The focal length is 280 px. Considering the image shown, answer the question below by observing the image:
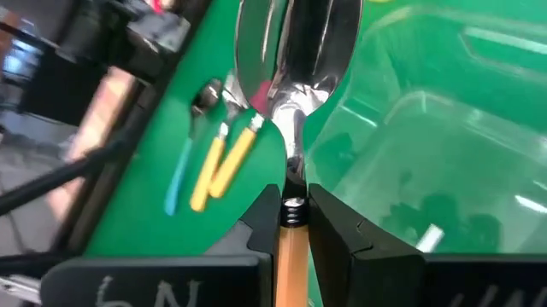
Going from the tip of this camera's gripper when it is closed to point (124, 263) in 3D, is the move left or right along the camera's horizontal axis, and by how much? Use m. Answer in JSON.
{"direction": "left", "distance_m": 0.029}

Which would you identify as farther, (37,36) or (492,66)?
(37,36)

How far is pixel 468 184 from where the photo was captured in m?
0.222

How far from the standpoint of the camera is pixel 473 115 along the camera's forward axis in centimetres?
22.8

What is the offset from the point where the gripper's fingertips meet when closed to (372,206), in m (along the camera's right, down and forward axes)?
(0.082, 0.032, 0.147)

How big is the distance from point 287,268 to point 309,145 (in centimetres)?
21.3

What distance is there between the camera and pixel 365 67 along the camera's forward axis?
0.282 meters

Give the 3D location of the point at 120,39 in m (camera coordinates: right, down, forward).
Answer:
(-0.200, -0.149, 0.366)

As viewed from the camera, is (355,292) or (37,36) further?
(37,36)

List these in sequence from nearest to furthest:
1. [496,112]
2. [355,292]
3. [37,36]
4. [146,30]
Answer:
[355,292]
[496,112]
[37,36]
[146,30]

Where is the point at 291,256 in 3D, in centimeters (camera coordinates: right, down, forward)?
(0.6, 3.5, 9.4)

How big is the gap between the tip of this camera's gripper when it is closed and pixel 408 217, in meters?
0.172

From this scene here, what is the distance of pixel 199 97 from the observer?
40.0 cm

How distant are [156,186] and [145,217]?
0.049m

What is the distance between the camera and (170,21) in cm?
42.1

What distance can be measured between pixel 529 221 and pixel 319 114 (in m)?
0.192

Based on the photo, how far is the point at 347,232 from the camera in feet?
0.227

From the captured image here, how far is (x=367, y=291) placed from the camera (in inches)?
2.25

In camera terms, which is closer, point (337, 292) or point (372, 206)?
point (337, 292)

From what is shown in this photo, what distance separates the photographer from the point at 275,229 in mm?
71

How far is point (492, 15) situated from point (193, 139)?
35.2cm

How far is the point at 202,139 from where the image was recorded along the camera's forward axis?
1.253 feet

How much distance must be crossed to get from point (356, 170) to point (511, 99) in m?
0.134

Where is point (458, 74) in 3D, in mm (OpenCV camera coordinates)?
(162, -67, 239)

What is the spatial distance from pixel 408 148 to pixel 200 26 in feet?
1.163

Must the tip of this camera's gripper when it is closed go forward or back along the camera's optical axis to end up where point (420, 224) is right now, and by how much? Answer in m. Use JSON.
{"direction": "forward", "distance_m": 0.124}

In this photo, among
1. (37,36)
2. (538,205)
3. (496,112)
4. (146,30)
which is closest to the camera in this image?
(538,205)
